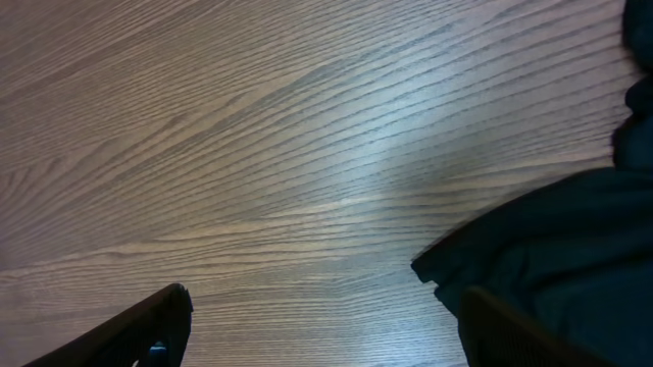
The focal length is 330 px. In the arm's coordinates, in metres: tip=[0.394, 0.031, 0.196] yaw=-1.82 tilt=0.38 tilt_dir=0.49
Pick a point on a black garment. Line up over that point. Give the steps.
Black garment: at (554, 251)
Spot straight below the gripper: (384, 187)
Gap right in the picture ≈ 0.129 m
Gap up in the picture ≈ -0.038 m
Picture right, in the arm's axes = (cos(yaw), sin(yaw)) = (cos(-1.82), sin(-1.82)) = (-0.247, -0.969)
Picture up, in the arm's axes = (-sin(yaw), cos(yaw)) = (0.969, -0.247)
Move = gap right × picture right + gap up × picture up = 0.129 × (-0.247, -0.969) + (-0.038) × (0.969, -0.247) = (-0.069, -0.116) m
New position = tip + move = (0.394, 0.031) + (-0.069, -0.116) = (0.325, -0.085) m
Length of the move = √((-0.069)² + (-0.116)²) = 0.135 m
Lined up before moving (within 0.02 m)? 0.135 ≥ 0.02, so no
